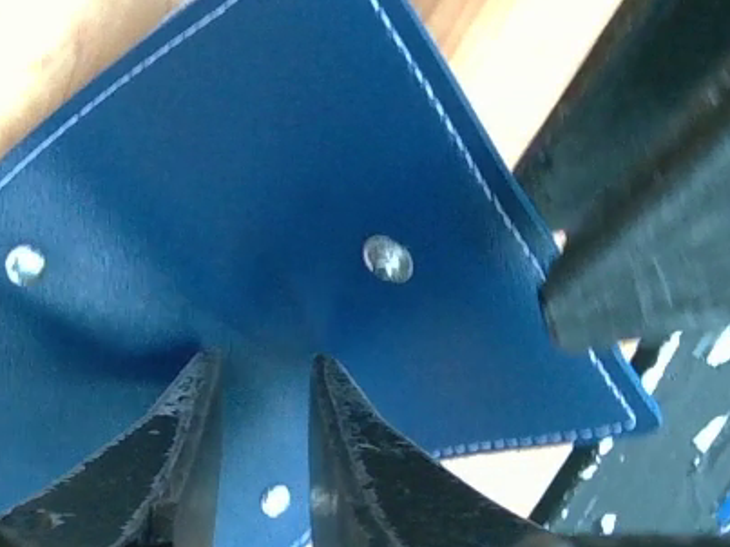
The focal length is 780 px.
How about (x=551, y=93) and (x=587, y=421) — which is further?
(x=551, y=93)

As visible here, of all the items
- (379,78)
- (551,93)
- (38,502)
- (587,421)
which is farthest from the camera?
(551,93)

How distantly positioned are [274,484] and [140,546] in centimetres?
10.3

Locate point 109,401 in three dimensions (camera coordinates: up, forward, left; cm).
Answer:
(-2.4, 14.4, 4.9)

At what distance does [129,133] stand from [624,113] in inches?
3.07

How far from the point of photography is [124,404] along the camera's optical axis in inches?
5.71

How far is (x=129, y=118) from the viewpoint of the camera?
0.426 feet

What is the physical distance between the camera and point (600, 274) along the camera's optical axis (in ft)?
0.33

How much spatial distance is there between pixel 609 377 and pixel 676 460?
128 mm

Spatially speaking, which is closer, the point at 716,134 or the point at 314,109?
the point at 716,134

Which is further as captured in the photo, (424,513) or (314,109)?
(314,109)

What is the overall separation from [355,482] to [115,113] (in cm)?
7.7

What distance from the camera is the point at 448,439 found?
0.15 metres

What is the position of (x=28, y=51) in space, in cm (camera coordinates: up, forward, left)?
(3.9, 13.3, 6.0)

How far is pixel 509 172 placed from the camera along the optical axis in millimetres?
124

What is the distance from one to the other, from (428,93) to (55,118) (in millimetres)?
63

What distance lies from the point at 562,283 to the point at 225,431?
0.08 meters

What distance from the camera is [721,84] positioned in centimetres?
8.9

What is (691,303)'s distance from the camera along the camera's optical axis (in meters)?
0.10

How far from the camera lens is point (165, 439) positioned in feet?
0.32

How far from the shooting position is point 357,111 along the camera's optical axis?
124 mm

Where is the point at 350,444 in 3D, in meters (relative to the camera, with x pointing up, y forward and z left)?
(-0.022, 0.099, 0.002)

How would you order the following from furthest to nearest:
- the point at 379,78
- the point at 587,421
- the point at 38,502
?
the point at 587,421 > the point at 379,78 > the point at 38,502
